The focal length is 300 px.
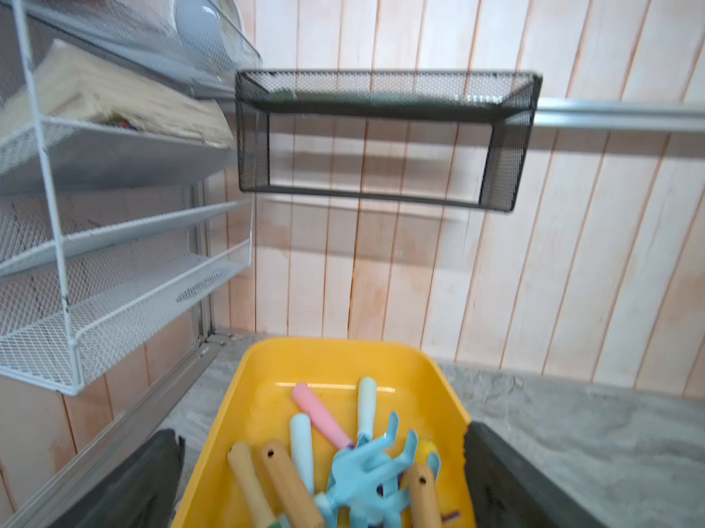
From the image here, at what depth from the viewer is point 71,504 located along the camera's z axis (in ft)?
0.783

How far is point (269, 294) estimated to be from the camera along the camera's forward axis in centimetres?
56.4

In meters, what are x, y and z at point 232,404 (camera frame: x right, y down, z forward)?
(-0.126, 0.137, 0.295)

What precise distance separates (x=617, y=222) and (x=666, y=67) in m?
0.192

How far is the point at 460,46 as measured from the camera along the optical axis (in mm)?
445

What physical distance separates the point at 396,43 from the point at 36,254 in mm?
483

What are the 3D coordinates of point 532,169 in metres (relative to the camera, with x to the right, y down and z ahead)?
(0.272, -0.136, 0.489)

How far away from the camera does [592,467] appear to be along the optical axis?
0.362 meters

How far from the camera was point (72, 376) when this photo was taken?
0.670ft

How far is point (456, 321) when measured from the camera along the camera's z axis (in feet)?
1.801

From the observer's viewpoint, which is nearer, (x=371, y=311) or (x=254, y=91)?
(x=254, y=91)

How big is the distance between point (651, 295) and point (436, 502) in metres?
0.496

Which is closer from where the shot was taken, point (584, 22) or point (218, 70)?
point (218, 70)

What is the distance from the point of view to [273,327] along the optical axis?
0.578 meters

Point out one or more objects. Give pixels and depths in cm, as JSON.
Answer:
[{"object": "pink handle", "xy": [317, 414], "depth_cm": 35.7}, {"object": "hand rake", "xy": [372, 461], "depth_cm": 30.2}]

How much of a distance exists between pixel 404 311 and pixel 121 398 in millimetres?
460

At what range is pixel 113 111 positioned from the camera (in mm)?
189

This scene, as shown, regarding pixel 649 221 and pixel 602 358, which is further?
pixel 602 358
